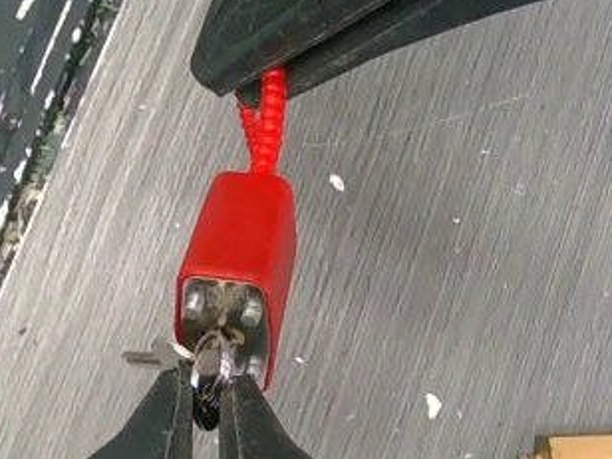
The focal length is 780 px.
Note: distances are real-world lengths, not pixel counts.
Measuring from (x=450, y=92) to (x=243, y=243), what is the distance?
9.77 inches

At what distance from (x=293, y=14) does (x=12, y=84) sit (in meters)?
0.202

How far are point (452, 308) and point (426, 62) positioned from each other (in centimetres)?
11.2

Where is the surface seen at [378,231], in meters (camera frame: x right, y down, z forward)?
(0.031, 0.001, 0.351)

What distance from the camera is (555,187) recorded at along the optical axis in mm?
374

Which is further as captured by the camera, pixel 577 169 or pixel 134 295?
pixel 577 169

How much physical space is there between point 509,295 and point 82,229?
191 mm

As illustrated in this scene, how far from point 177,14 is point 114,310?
132 mm

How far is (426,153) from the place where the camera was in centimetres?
36.2

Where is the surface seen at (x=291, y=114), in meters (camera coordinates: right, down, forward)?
(-0.007, -0.050, 0.350)

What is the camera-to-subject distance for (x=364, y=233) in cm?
34.9

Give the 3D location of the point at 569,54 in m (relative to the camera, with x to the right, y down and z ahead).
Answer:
(0.121, -0.080, 0.385)

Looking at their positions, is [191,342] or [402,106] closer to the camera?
[191,342]

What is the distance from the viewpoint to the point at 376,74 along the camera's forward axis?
0.362 m

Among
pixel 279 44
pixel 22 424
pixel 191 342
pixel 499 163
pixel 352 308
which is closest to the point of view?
pixel 191 342

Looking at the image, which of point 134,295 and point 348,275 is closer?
point 134,295

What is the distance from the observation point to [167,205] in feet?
1.087

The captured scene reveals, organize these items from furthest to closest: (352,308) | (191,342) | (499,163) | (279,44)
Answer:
(499,163) → (352,308) → (279,44) → (191,342)

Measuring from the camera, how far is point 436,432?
1.127ft

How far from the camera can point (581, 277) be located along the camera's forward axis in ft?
1.214

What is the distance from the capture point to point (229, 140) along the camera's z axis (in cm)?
34.2

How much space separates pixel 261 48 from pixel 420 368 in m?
0.209

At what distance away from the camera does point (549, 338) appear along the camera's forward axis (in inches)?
14.25
